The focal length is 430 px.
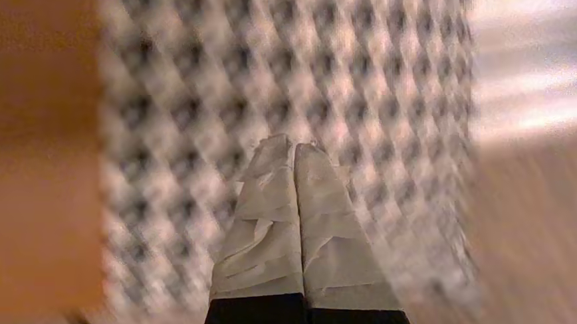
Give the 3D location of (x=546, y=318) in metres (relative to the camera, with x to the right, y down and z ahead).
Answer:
(0.327, 0.200, 0.578)

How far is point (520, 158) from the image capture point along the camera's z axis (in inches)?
22.31

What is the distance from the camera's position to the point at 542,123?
0.47 meters

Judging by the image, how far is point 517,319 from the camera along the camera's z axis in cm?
55.7

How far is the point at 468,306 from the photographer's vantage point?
0.52 m

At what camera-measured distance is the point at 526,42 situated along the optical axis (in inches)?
18.04

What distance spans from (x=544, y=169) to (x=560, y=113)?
126mm

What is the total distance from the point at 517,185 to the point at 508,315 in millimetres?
160

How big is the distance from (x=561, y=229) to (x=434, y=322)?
23.0 centimetres

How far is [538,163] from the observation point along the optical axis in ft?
1.90

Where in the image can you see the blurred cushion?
(286, 58)

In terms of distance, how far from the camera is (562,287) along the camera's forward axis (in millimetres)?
593

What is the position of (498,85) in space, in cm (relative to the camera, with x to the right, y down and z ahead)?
(20.4, -7.5, 44.4)

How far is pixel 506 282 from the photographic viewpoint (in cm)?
55.2
